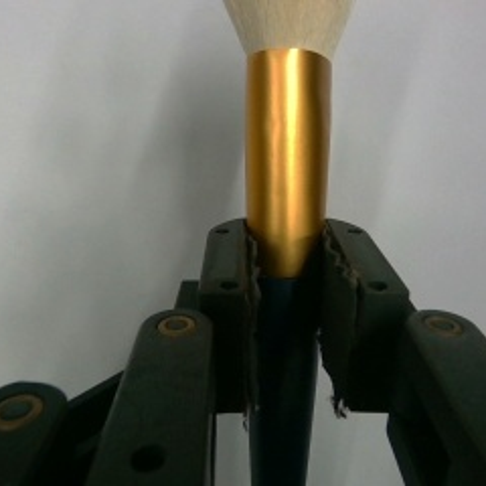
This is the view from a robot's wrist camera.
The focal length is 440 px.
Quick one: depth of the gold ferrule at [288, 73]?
About 7.9 centimetres from the camera.
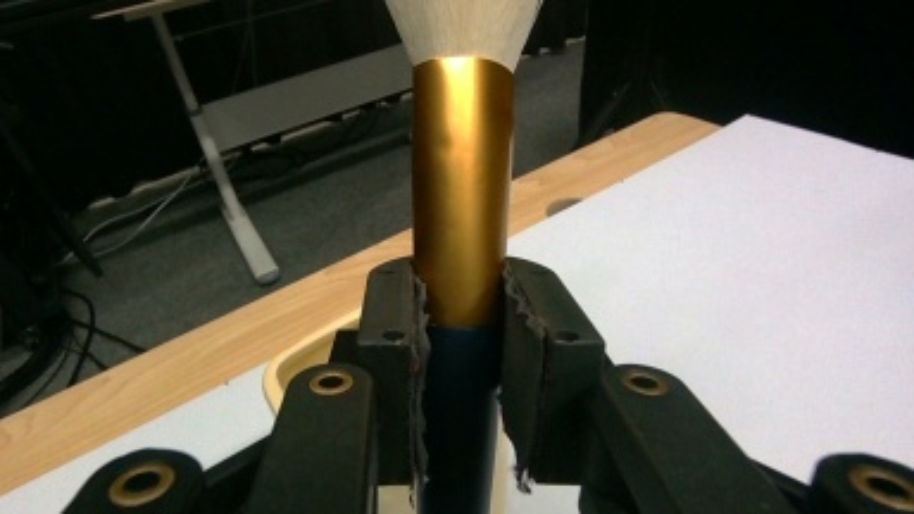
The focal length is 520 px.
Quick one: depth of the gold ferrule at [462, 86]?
About 8.2 centimetres from the camera.
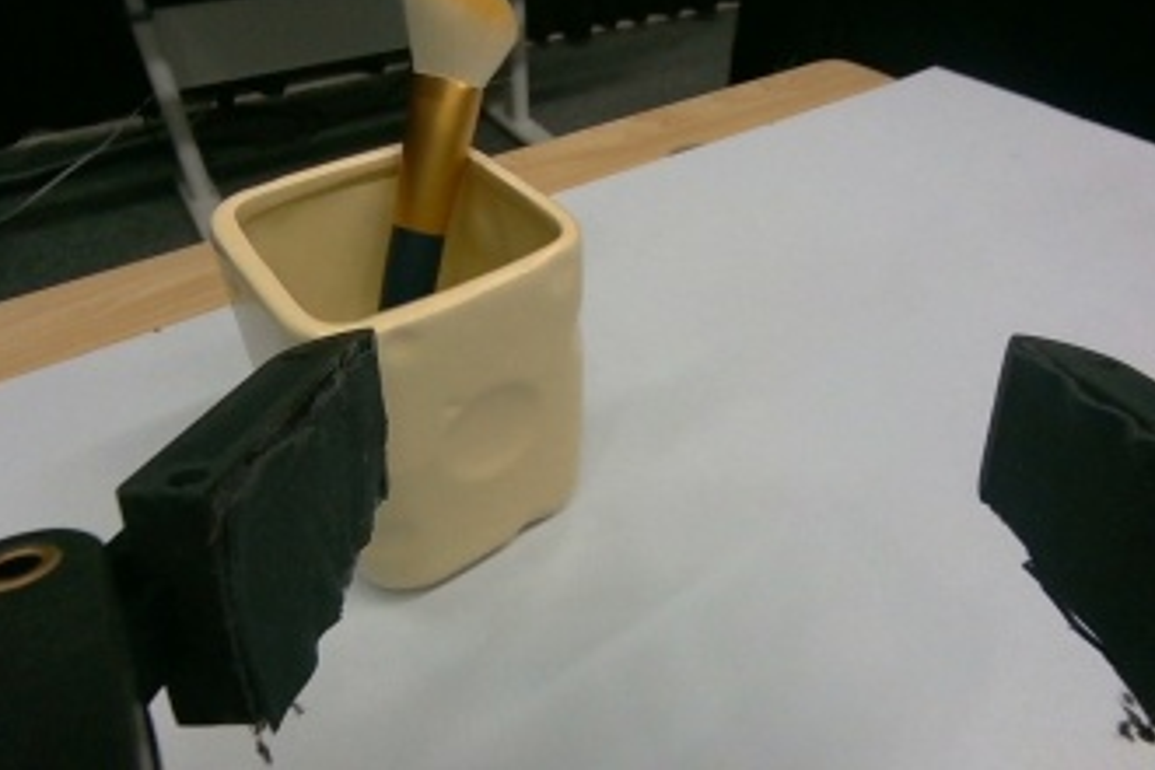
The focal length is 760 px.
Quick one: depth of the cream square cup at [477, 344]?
About 19.1 centimetres from the camera.
